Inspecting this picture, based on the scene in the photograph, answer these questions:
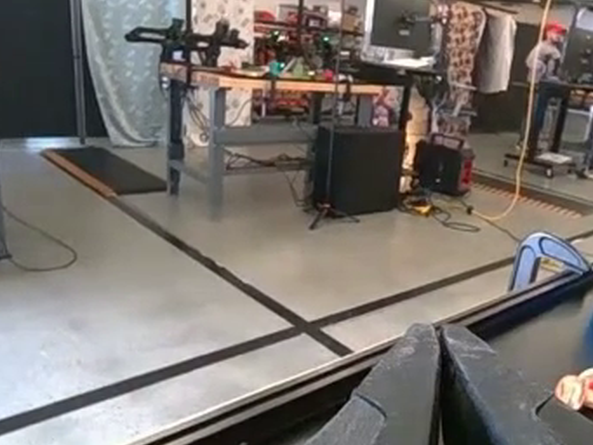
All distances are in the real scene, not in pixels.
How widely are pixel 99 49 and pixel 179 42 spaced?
4.422 feet

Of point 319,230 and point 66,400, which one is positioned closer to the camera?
point 66,400

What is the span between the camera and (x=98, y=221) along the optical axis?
11.029 feet

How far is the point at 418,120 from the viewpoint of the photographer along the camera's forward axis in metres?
4.488

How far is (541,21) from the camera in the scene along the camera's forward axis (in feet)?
15.037

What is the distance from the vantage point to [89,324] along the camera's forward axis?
7.406 ft

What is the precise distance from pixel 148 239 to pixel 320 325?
50.45 inches

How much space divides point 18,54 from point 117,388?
3.239 m

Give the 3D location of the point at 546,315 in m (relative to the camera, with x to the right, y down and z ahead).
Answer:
(0.258, 0.096, 0.547)

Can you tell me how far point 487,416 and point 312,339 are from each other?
2165mm

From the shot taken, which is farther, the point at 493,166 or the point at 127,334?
the point at 493,166

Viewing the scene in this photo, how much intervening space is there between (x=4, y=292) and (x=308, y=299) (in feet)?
4.044

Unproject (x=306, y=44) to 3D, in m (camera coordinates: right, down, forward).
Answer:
(0.082, -1.147, 3.746)

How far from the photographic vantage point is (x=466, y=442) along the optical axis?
7.6 centimetres

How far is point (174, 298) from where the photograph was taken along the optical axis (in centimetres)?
249.5

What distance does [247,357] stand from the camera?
2054mm

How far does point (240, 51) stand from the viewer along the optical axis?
360.5 cm

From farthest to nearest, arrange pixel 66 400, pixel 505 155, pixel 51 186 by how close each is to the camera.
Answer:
pixel 505 155
pixel 51 186
pixel 66 400

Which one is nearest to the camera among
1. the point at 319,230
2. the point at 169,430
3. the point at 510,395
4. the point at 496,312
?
the point at 510,395

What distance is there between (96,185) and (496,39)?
121.44 inches

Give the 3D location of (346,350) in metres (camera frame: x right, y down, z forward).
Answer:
(0.193, 0.485, 2.115)

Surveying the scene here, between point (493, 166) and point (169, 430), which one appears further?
point (493, 166)

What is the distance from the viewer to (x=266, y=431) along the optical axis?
1.174ft
